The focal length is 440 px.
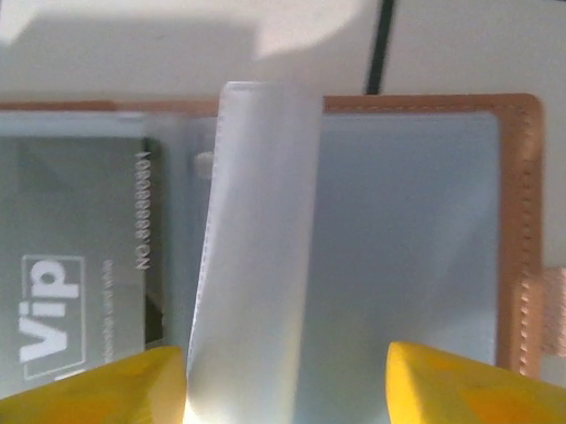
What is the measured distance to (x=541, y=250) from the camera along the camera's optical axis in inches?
4.12

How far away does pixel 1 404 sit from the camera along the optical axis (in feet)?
0.217

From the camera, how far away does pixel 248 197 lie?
0.323 ft

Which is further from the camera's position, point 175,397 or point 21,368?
point 21,368

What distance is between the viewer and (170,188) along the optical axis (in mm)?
105

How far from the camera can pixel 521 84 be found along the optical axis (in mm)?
104

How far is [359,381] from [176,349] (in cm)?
4.7

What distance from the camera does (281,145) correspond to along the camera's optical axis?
0.099 m

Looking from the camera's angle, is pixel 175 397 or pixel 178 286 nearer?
pixel 175 397

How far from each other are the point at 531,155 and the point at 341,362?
6.7 cm

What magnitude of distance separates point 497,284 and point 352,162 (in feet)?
0.149

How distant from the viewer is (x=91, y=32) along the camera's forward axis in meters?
0.109

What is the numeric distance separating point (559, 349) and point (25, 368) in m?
0.132

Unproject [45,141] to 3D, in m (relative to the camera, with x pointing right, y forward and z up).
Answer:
(-0.059, 0.107, 0.018)

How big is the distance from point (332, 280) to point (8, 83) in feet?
0.319

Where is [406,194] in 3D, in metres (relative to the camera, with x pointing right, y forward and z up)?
(0.029, 0.103, 0.004)

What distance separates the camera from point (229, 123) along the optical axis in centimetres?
10.0

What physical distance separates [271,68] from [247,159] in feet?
0.083

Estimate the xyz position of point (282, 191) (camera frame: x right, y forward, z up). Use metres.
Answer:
(0.000, 0.100, 0.005)

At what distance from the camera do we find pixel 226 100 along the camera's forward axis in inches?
4.02
